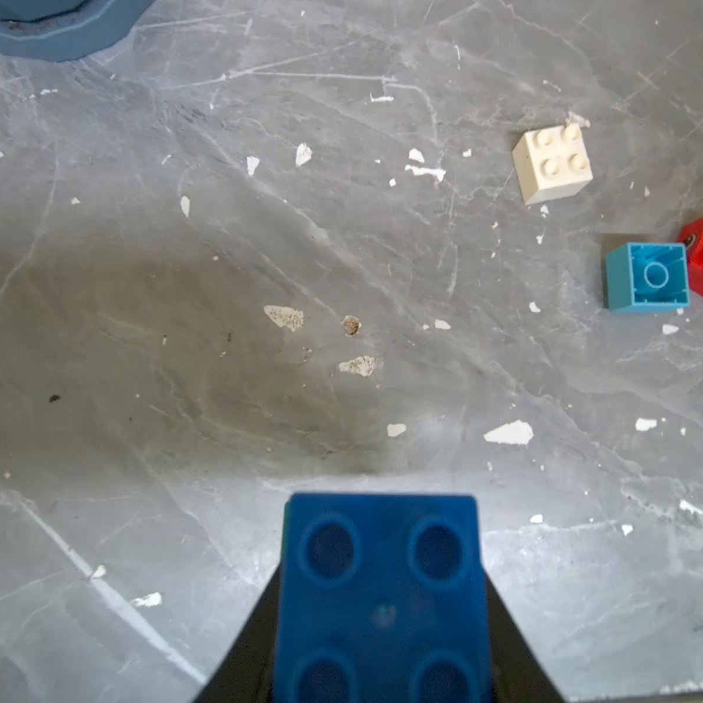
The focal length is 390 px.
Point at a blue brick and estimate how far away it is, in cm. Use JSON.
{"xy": [381, 606], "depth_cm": 6.2}
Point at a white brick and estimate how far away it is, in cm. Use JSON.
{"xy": [549, 154], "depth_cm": 21.5}
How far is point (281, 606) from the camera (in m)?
0.062
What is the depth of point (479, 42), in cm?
24.2
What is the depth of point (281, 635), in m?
0.061
